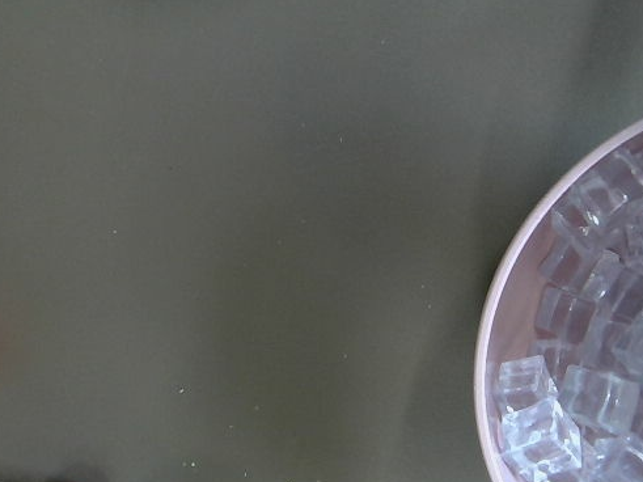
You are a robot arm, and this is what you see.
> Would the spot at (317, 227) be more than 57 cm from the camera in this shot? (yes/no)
no
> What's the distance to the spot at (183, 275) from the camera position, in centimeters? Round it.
32 cm.
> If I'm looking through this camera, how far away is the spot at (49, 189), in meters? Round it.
Estimated at 0.32 m.
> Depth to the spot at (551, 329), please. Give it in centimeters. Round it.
Roughly 28 cm from the viewpoint.
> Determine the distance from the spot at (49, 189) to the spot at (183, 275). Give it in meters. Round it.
Somewhere around 0.08 m.
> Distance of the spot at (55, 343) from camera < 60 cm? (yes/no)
yes
